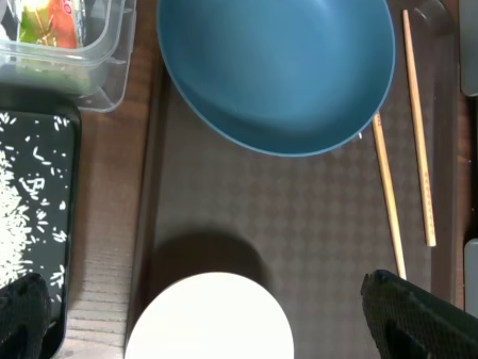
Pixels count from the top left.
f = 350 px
By how much should the gripper move forward to bring its tips level with the small pale blue bowl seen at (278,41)?
(A) 81 millimetres
(B) 488 millimetres
(C) 268 millimetres
(D) 147 millimetres
C
What is the two-direction offset between the gripper axis and the small pale blue bowl?
(A) 69 millimetres to the left; 37 millimetres up
(B) 69 millimetres to the left; 37 millimetres down
(C) 69 millimetres to the right; 37 millimetres down
(D) 69 millimetres to the right; 37 millimetres up
D
